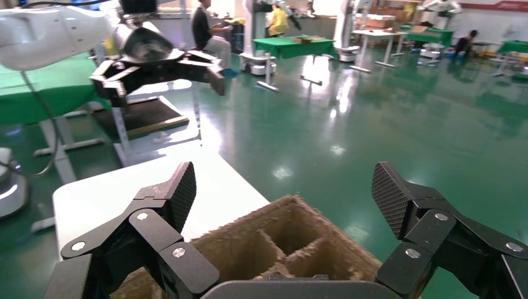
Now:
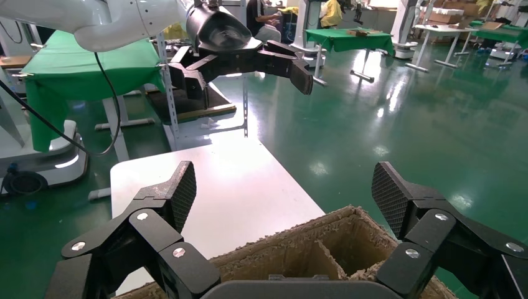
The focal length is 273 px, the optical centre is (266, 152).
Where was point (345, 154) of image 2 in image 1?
[302, 155]
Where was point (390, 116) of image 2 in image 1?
[342, 116]
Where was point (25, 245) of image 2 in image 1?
out of view
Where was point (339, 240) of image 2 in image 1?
[283, 228]
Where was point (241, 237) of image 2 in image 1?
hidden
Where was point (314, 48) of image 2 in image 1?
[264, 57]
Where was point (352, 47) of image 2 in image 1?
[299, 54]
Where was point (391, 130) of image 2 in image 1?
[345, 129]
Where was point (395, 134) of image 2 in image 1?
[346, 132]
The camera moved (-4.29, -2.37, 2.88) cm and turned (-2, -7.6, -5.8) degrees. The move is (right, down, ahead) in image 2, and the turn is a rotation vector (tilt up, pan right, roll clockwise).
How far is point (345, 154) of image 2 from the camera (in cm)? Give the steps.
In image 1: (302, 155)
Lens distortion: small
Without the rotation = (302, 155) rotated by (2, 7.6, 5.8) degrees = (340, 151)
Shift in x = 340 - 345 = -5 px, too small to triangulate
Depth by eye ≈ 232.1 cm
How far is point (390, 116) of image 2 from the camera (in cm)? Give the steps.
In image 1: (342, 116)
Lens distortion: small
Without the rotation = (342, 116) rotated by (2, 7.6, 5.8) degrees = (387, 114)
Shift in x = 387 - 390 = -3 px, too small to triangulate
Depth by eye ≈ 297.8 cm
